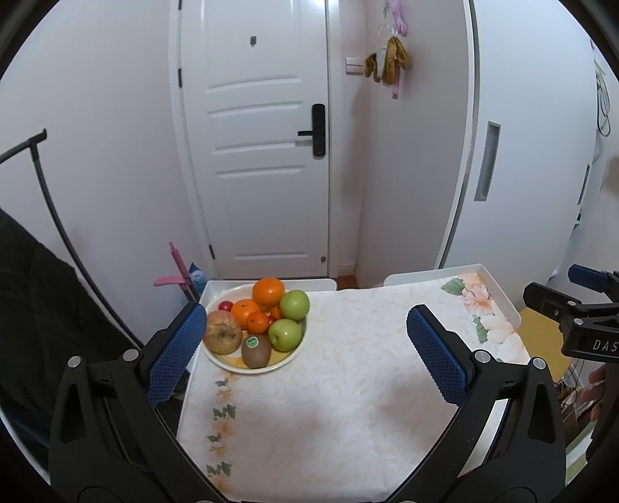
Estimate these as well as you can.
* **viewer distance to the brownish apple:** 32.9cm
* **pixel of the cream bowl:** 286,358
* **pale floral cloth in frame:** yes
* **range to the surface at 396,102:** 68.9cm
* **estimated depth of the kiwi:** 32.2cm
* **the surface at 302,252 depth (from camera):** 148.0cm
